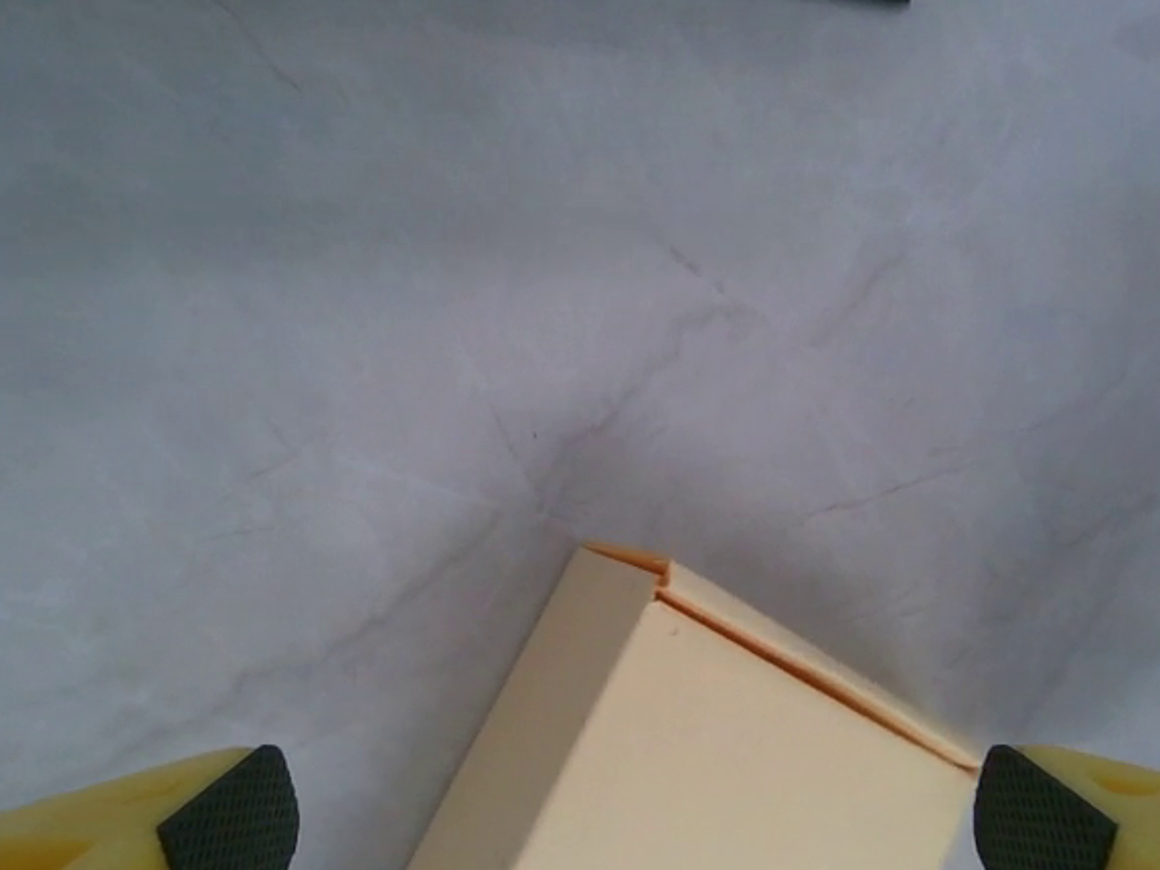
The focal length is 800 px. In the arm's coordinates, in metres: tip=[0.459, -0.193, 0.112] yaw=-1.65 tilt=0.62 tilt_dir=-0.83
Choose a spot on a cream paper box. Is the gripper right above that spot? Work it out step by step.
Cream paper box: pixel (685, 794)
Where the gripper would land: (450, 644)
Offset right in the image: about 0.035 m
Offset up in the image: about -0.024 m
Image right, in the arm's axes = (cos(yaw), sin(yaw)) = (cos(-1.65), sin(-1.65)) = (-0.079, -0.997)
Image up, in the arm's axes = (-sin(yaw), cos(yaw)) = (0.997, -0.079)
Move = offset right * image right + offset up * image up = 0.035 * (-0.079, -0.997) + (-0.024) * (0.997, -0.079) = (-0.027, -0.033) m
New position = tip + move = (0.459, -0.193) + (-0.027, -0.033) = (0.432, -0.226) m
Length of the move = sqrt((-0.027)^2 + (-0.033)^2) = 0.043 m
Lined up (within 0.02 m)? 0.043 >= 0.02, so no
